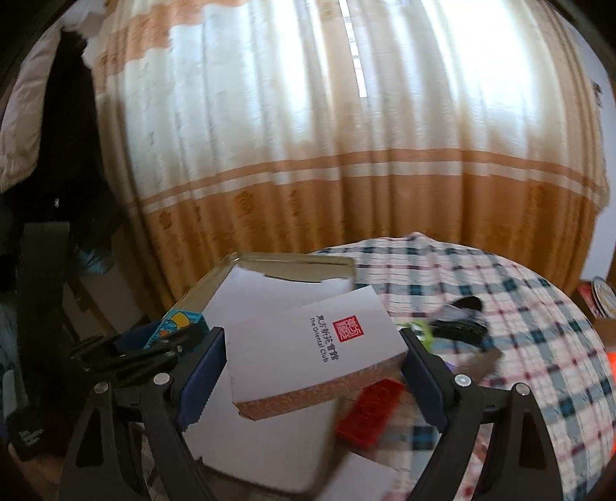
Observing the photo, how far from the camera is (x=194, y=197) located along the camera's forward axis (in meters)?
0.725

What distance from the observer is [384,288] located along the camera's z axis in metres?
0.331

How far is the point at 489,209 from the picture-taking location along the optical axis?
0.501m

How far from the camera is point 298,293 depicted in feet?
1.088

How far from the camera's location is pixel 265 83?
483 mm

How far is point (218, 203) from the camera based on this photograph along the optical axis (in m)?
0.731

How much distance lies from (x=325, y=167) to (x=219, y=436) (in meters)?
0.603

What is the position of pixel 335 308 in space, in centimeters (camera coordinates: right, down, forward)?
(1.1, 2.0, 10.8)

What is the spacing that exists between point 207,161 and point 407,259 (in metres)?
0.671

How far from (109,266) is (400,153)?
1.009 meters

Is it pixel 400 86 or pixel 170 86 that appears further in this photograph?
pixel 170 86

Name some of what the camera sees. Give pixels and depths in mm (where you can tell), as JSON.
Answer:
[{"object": "round tin", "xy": [601, 297]}, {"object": "checked tablecloth", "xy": [520, 328]}, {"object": "red brick", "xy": [372, 411], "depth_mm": 156}, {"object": "striped curtain", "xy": [347, 174], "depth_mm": 583}]

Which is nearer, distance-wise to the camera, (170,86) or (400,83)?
(400,83)

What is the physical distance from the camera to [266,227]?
0.779 metres

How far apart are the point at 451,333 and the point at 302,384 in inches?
8.13

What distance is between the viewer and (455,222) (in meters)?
0.509

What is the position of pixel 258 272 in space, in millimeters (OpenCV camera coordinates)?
(-82, 10, 369)

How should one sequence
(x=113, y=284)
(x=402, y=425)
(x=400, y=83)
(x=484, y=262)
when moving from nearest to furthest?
(x=402, y=425) < (x=484, y=262) < (x=400, y=83) < (x=113, y=284)
